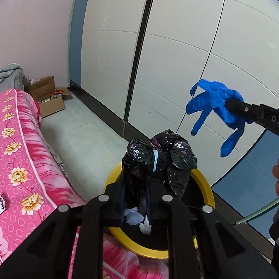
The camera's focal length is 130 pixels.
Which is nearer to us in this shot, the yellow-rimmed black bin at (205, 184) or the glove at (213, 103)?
the glove
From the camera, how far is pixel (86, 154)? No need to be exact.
93 cm
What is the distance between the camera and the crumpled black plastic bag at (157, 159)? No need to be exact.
12 cm
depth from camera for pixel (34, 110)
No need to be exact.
50 cm
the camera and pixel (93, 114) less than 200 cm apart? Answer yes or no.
yes
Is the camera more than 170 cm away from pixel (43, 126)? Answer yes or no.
no
